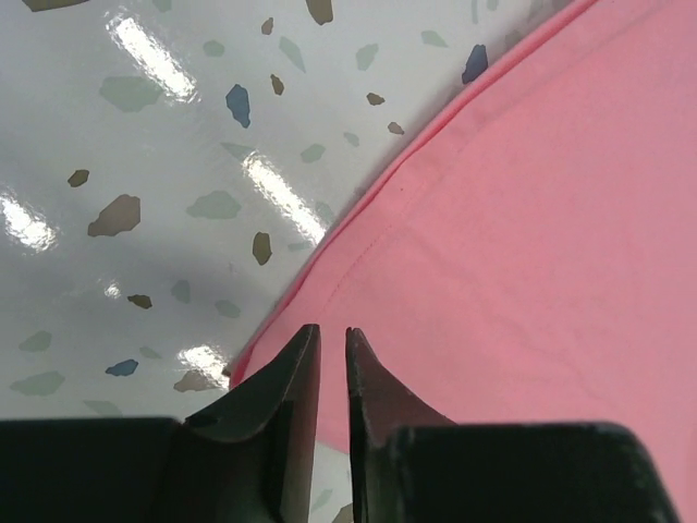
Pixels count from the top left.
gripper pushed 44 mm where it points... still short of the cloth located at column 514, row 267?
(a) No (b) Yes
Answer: b
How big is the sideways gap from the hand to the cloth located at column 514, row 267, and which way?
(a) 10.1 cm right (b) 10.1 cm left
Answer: a
